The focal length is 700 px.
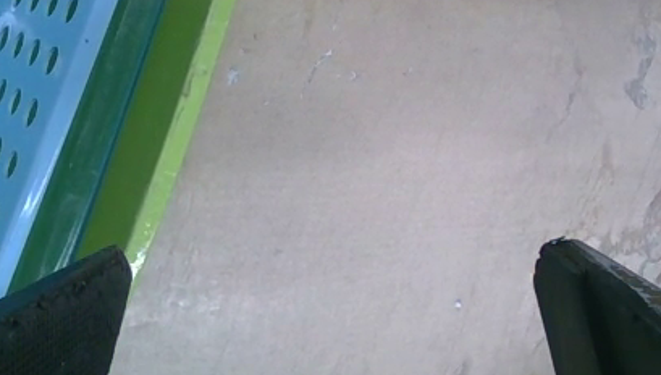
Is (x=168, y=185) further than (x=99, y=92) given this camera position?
Yes

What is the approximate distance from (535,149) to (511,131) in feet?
0.092

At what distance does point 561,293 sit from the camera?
0.131m

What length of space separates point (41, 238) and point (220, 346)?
174mm

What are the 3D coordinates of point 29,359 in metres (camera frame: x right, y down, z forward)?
(-0.044, 0.025, 0.108)

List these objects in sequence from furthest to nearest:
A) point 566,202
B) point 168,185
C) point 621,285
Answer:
point 566,202
point 168,185
point 621,285

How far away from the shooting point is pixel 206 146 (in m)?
0.326

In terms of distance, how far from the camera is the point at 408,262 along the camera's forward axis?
0.410 meters

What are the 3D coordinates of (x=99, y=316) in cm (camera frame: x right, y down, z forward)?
(-4.3, 2.4, 13.5)

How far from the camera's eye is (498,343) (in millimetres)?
471

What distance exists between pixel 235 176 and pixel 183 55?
4.49 inches

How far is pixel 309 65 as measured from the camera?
13.76 inches

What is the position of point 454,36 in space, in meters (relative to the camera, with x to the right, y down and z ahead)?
(0.074, -0.089, 0.401)

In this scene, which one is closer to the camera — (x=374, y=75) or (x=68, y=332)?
(x=68, y=332)

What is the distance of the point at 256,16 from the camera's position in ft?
1.077

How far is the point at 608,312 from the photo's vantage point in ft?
0.351

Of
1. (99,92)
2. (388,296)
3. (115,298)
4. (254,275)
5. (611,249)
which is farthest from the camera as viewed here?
(611,249)

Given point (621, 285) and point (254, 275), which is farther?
point (254, 275)

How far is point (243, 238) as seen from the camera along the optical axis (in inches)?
13.63

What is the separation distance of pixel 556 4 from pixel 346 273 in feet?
0.755

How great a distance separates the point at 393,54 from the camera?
37.9 cm

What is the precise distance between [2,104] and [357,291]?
0.231m

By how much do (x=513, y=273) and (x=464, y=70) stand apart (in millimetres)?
147
